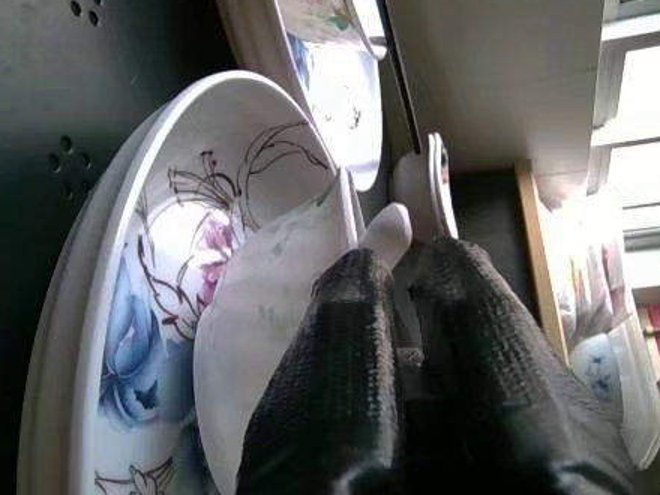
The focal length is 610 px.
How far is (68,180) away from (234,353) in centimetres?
6.5

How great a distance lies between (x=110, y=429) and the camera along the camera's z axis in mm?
147

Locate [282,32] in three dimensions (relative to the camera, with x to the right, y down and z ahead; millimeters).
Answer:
(-18, -83, 231)

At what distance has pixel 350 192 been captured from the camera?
19.1 cm

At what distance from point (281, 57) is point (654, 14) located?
2.434ft

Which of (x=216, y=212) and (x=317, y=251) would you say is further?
(x=216, y=212)

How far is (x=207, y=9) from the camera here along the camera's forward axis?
251 mm

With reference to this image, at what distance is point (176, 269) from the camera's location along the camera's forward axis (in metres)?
0.193

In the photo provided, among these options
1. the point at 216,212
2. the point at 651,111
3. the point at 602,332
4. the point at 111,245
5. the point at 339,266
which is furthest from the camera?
the point at 651,111

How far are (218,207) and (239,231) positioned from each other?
0.054 ft

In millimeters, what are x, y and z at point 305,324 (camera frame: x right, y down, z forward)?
(-3, 9, 74)

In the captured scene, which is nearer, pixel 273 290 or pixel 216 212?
pixel 273 290

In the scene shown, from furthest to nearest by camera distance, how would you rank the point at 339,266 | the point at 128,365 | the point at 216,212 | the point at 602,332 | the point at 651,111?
the point at 651,111 → the point at 602,332 → the point at 216,212 → the point at 128,365 → the point at 339,266

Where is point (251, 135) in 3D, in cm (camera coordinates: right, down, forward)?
(-3.0, -4.2, 22.6)

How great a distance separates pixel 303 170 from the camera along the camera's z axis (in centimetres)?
25.6

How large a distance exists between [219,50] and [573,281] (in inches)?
27.70

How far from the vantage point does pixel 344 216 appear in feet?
0.596

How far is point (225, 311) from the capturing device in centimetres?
18.4

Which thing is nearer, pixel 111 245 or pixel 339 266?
pixel 339 266

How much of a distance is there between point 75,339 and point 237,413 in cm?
6.7

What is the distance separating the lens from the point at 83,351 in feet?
0.341

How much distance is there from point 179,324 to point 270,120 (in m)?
0.083

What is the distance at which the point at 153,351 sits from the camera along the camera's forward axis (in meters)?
0.173
